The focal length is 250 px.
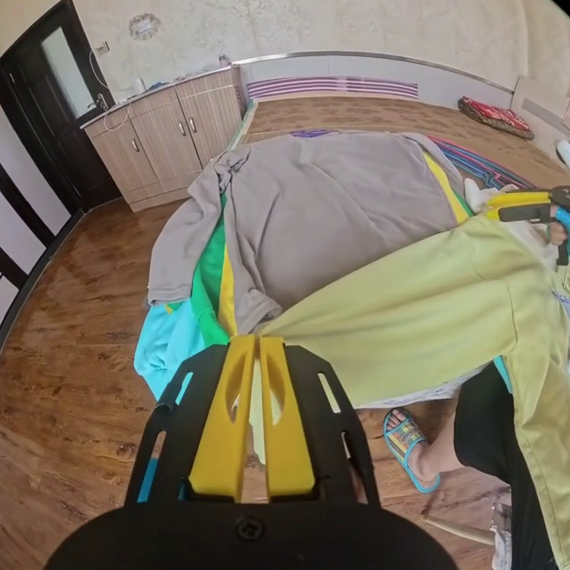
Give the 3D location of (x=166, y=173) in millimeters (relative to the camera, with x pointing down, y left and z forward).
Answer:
(-1060, 1037, 2006)

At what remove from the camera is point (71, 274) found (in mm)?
1824

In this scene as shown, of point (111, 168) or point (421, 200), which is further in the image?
point (111, 168)

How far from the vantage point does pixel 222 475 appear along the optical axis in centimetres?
5.3

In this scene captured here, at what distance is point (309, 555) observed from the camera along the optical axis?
31mm

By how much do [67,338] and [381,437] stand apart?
205.1 centimetres

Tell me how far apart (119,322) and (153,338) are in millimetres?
1228

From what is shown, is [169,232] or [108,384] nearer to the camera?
[169,232]

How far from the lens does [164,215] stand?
2093mm

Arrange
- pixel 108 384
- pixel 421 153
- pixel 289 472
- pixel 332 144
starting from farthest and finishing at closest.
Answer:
1. pixel 108 384
2. pixel 332 144
3. pixel 421 153
4. pixel 289 472

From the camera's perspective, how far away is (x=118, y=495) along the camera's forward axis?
660 millimetres

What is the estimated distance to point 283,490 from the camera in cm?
5.0

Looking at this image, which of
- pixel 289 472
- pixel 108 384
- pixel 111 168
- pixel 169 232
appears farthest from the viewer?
pixel 111 168

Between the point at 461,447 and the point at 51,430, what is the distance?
1941 mm

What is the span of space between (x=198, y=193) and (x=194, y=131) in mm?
1667

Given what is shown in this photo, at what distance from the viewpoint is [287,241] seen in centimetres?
45.5

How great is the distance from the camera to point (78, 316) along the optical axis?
1.44 m

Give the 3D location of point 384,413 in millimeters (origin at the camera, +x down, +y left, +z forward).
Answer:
(496, -416, 864)

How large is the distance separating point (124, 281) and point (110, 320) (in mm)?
350

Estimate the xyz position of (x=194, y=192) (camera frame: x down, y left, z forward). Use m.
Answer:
(-0.224, 0.205, 0.544)

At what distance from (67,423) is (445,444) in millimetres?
1776

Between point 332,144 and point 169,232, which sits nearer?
point 169,232

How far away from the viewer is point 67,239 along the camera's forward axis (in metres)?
2.33
